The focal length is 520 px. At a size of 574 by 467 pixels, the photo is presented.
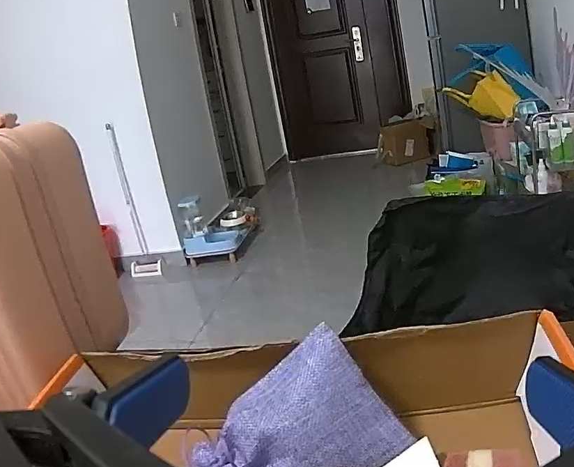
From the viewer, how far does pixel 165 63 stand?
2.81 metres

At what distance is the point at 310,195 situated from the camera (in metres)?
3.78

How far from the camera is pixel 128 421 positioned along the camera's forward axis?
9.9cm

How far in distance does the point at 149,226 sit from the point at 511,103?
6.582 feet

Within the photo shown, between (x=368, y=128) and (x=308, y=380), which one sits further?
(x=368, y=128)

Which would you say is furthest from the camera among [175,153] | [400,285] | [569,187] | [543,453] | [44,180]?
[175,153]

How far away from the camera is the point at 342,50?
4403 millimetres

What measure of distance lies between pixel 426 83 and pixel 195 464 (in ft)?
14.70

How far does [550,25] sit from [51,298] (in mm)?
2321

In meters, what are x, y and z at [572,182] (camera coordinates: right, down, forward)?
(0.997, -0.185, 1.625)

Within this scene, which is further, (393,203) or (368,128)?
(368,128)

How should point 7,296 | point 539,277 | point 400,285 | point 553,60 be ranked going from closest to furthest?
point 7,296 → point 539,277 → point 400,285 → point 553,60

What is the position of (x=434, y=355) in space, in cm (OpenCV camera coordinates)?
(9.1, 7.6, 30.9)

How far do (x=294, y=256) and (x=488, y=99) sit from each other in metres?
1.29

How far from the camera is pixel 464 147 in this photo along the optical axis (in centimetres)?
272.6

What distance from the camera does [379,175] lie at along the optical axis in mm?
3906

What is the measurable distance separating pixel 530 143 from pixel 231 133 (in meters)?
2.49

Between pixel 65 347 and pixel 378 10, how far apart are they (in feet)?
14.54

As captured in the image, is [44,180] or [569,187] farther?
[569,187]

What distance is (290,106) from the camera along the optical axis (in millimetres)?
4689

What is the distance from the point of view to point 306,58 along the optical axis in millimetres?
4498

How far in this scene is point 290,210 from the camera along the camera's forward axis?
11.590 feet

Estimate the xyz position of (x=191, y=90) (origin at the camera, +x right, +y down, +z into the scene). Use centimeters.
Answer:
(-61.3, -88.8, 315.3)
